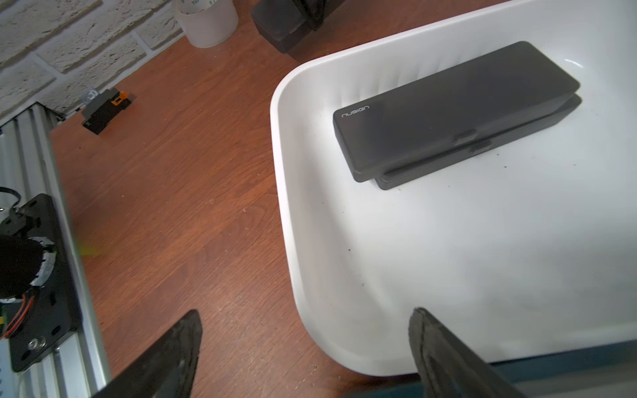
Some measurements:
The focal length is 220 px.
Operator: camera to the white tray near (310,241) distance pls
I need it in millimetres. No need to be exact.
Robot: Roughly 181 millimetres
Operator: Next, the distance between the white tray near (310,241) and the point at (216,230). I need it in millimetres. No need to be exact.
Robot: Roughly 131 millimetres
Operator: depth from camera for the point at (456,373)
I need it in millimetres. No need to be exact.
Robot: Roughly 75 millimetres
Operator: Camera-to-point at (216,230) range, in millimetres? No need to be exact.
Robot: Roughly 258 millimetres
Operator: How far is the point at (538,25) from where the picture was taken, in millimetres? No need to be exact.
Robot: Roughly 228 millimetres
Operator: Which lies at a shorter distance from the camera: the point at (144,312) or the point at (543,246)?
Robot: The point at (543,246)
